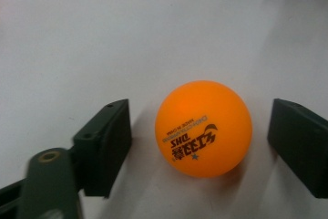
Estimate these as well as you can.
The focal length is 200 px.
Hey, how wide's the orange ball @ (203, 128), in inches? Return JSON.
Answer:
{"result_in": 1.4}
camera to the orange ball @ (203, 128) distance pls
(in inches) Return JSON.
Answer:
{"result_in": 2.5}
